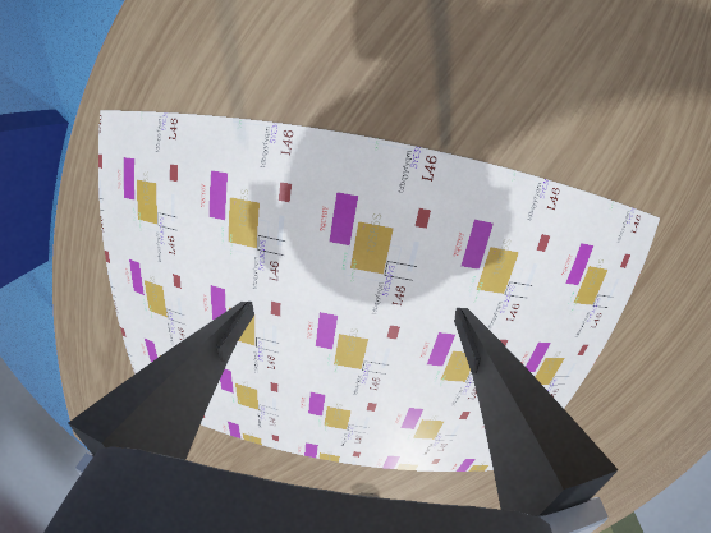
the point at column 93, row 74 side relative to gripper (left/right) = left
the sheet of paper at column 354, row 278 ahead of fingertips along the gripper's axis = 26 mm
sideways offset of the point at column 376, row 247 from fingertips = 8 mm right
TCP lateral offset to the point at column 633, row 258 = 142 mm right
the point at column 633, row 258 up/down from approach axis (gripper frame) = 9 mm up
